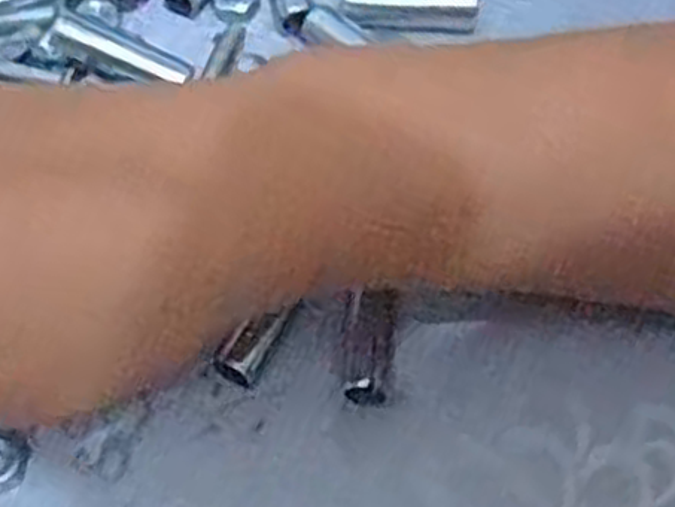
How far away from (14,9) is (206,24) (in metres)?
0.057

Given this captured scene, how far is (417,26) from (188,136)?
12.7cm

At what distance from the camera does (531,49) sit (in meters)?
0.235

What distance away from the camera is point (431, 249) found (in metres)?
0.219

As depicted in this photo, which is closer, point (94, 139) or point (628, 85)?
point (94, 139)

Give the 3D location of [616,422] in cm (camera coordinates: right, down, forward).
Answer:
(6.4, 3.9, 24.6)

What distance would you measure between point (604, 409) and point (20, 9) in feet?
0.652

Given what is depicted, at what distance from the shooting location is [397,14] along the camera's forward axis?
0.309m

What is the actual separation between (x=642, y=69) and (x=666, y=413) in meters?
0.079

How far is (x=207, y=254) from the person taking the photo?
20.6 centimetres

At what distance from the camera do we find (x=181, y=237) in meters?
0.204

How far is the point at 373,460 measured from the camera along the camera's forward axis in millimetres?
240

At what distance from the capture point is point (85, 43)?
293mm

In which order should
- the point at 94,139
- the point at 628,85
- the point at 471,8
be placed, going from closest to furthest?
the point at 94,139, the point at 628,85, the point at 471,8

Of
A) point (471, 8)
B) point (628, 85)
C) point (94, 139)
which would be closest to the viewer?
point (94, 139)

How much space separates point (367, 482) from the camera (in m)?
0.238

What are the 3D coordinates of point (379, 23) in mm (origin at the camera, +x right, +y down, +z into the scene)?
(12, -67, 311)

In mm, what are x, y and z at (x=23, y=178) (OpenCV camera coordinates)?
(-59, -14, 198)

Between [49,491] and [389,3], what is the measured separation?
0.164 m

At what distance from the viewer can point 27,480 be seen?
0.790 ft

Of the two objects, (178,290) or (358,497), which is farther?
(358,497)

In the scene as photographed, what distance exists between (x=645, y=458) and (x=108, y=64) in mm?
173

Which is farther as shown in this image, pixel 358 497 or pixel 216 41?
pixel 216 41
